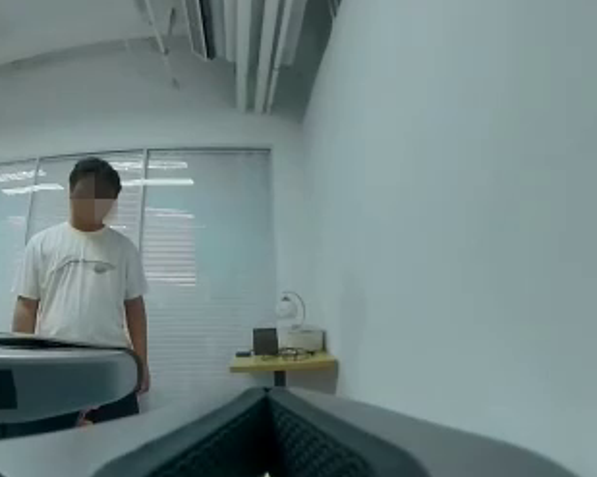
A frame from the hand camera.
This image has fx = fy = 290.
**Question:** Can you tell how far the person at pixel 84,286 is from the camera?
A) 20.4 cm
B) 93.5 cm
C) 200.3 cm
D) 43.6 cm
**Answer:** B

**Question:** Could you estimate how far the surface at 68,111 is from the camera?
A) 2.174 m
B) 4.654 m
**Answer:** A

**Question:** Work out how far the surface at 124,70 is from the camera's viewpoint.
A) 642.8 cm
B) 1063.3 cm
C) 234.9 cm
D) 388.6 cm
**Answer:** C

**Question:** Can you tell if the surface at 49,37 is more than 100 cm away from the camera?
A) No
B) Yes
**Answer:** B

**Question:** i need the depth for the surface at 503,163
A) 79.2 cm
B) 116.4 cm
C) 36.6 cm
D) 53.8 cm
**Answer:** D

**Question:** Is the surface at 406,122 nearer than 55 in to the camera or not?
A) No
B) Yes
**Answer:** B

